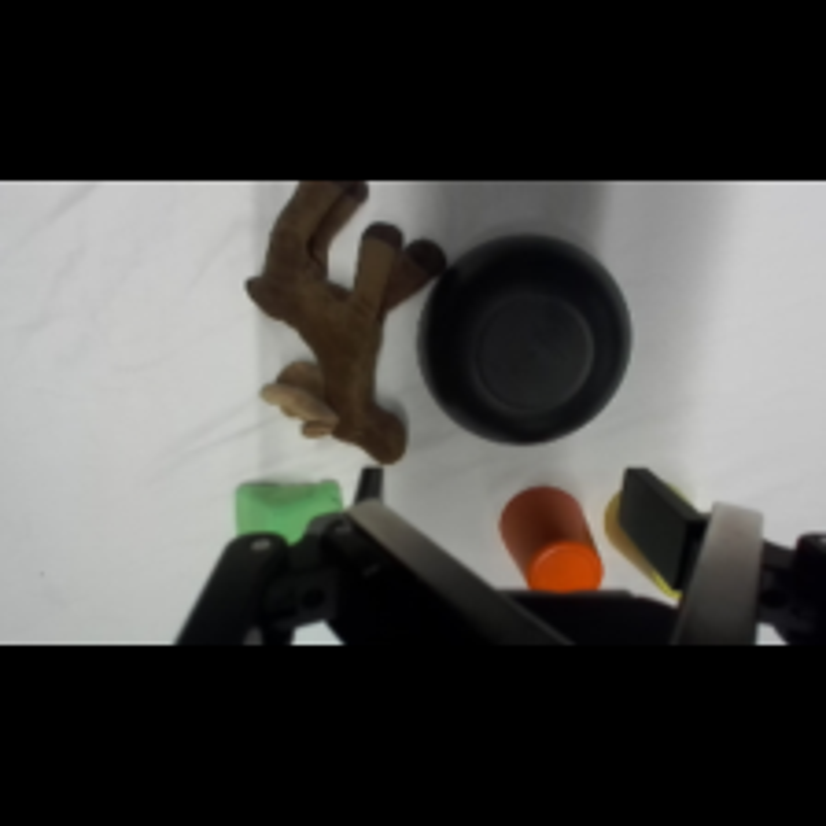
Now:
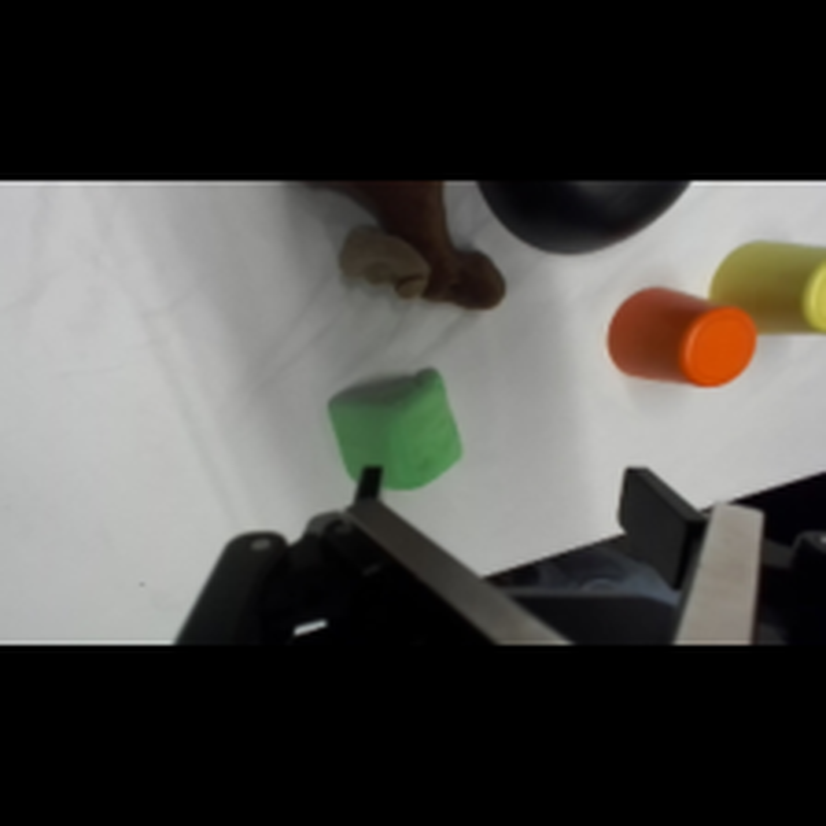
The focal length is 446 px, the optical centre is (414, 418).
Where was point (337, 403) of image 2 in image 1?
[242, 489]
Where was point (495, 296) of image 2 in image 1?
[394, 455]
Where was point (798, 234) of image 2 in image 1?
[703, 486]
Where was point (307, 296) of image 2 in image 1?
[246, 397]
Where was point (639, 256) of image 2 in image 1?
[547, 457]
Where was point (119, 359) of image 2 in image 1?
[78, 395]
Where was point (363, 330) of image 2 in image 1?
[285, 438]
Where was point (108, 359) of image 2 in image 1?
[69, 392]
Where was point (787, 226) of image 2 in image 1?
[694, 476]
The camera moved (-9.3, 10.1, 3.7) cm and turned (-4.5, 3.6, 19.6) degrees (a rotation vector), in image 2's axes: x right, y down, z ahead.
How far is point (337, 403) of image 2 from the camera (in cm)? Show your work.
Match in image 1: (242, 489)
Lens distortion: small
With the camera's turn undone = (242, 489) rotated by (4.5, -3.6, -19.6) degrees = (241, 514)
Parallax in y = 514 - 403 = 111 px
Pixels from centre = 514 - 418 = 96 px
Depth = (focal length × move down - pixels from centre × move ahead) / parallax = (446 × 10.1 - 96 × 3.7) / 111 = (4504.6 - 355.2) / 111 = 4149.4 / 111 = 37.4 cm
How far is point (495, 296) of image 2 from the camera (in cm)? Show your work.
Match in image 1: (394, 455)
Lens distortion: small
With the camera's turn undone = (394, 455) rotated by (4.5, -3.6, -19.6) degrees = (374, 430)
Parallax in y = 430 - 296 = 134 px
Pixels from centre = 430 - 418 = 12 px
Depth = (focal length × move down - pixels from centre × move ahead) / parallax = (446 × 10.1 - 12 × 3.7) / 134 = (4504.6 - 44.4) / 134 = 4460.2 / 134 = 33.3 cm
